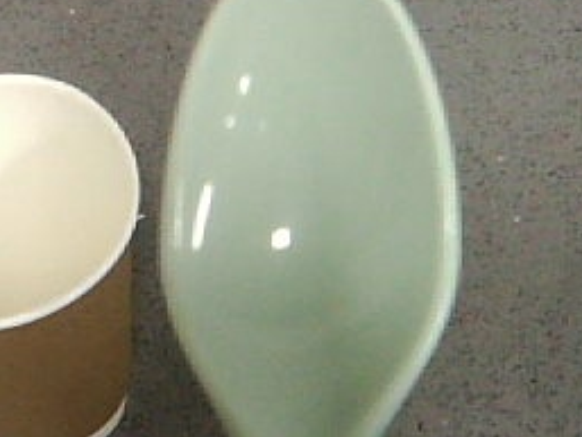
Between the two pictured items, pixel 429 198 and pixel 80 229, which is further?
pixel 80 229

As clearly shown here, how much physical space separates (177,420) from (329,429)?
30.9 centimetres

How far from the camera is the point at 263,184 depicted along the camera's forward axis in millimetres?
126

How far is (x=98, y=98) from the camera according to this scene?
505 mm

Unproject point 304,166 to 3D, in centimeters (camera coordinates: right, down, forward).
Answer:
(0.1, -0.6, 12.6)

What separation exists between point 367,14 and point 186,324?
40 millimetres

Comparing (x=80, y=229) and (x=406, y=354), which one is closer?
(x=406, y=354)

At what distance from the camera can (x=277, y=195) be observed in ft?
0.414

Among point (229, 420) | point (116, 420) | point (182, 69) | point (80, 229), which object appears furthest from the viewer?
point (182, 69)

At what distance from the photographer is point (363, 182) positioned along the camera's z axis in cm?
12.5

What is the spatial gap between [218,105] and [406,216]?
0.081 feet

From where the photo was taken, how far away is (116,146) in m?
0.332

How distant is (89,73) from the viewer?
0.514 metres

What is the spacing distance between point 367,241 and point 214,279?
0.018 metres

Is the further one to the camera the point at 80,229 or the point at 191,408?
the point at 191,408

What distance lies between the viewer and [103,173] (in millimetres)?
340

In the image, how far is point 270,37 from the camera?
0.413ft

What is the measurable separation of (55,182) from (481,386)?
0.182m

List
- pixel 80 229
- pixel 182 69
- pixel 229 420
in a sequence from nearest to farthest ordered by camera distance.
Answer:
pixel 229 420
pixel 80 229
pixel 182 69

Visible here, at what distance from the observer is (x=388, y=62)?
12.3cm

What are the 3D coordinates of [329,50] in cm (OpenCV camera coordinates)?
(0.4, -1.9, 12.5)

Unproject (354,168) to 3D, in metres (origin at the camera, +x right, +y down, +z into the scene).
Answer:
(0.007, -0.006, 0.125)
